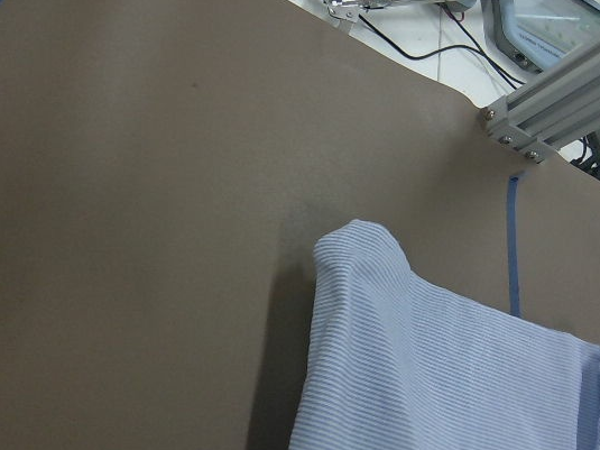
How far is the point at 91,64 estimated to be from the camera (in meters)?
0.297

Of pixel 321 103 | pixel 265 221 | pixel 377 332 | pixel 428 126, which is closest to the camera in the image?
pixel 377 332

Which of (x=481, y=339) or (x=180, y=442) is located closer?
(x=180, y=442)

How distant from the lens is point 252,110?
0.343 meters

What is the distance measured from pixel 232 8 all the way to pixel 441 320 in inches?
10.27

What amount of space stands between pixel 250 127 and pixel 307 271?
0.101 m

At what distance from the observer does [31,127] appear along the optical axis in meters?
0.267

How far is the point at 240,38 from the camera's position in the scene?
0.361m

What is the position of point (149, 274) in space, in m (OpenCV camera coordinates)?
(-0.078, 0.026, 0.271)

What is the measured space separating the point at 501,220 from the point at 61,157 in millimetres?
332

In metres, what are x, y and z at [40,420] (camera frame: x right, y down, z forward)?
(-0.112, 0.085, 0.224)

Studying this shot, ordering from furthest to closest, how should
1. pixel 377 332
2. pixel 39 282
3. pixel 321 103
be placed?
pixel 321 103 > pixel 377 332 > pixel 39 282

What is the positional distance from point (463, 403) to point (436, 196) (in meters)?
0.149

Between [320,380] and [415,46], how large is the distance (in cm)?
50.2

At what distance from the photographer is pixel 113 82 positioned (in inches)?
11.80

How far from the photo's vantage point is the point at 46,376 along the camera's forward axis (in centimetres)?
23.1

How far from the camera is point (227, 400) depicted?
0.877 feet

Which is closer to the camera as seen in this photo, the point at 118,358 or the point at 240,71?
the point at 118,358

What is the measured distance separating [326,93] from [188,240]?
0.164m

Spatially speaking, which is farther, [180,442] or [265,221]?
[265,221]

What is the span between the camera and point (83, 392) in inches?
9.31

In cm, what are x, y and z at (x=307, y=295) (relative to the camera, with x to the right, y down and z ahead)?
(0.5, 4.2, 31.4)

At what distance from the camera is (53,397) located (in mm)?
229
